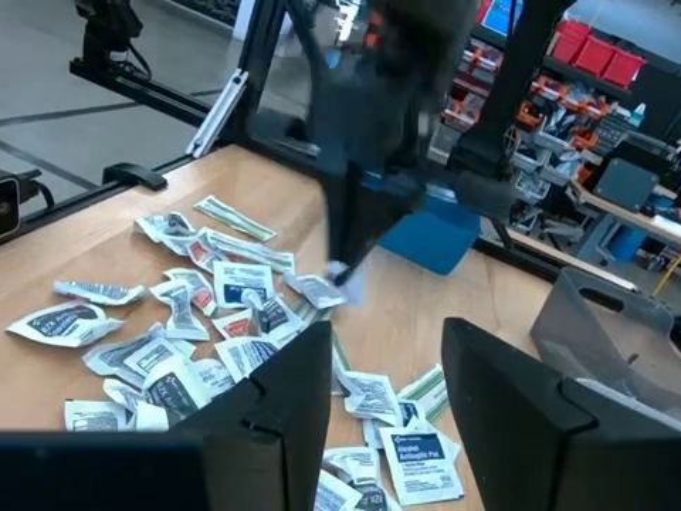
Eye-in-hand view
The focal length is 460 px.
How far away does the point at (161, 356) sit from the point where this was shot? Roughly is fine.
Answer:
292 mm.
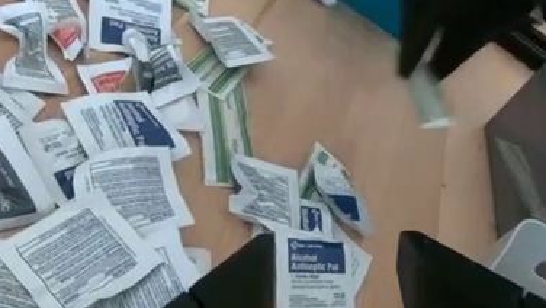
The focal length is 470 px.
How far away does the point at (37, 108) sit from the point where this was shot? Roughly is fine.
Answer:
247 mm.
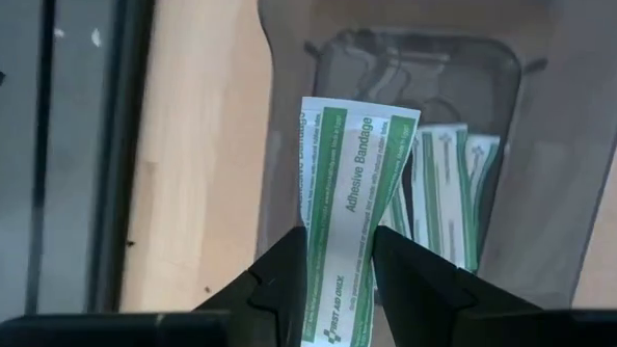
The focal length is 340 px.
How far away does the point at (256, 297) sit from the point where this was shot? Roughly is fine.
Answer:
62 mm.
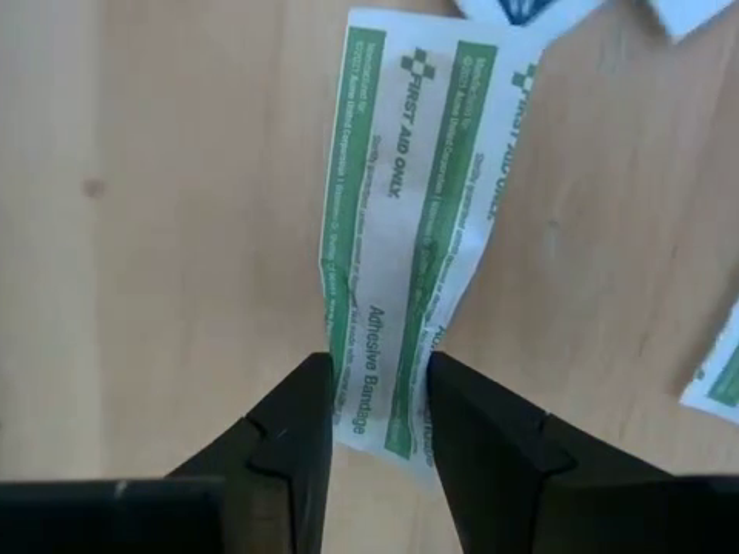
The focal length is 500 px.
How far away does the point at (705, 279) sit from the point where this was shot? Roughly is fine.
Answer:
114 mm.
